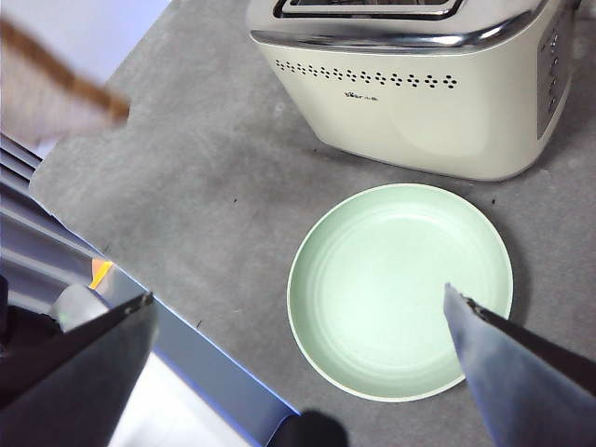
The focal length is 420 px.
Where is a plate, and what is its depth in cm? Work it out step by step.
Pixel: (400, 290)
Endpoints: (330, 382), (463, 199)
Apparent span = sqrt((463 - 330)^2 + (382 - 199)^2) = 226 px
True span ≈ 20.3 cm
Distance from the camera = focal length * true span / apparent span = 420 * 20.3 / 226 = 37.7 cm
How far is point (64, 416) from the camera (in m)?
0.086
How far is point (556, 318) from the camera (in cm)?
32.6
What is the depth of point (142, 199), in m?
0.613
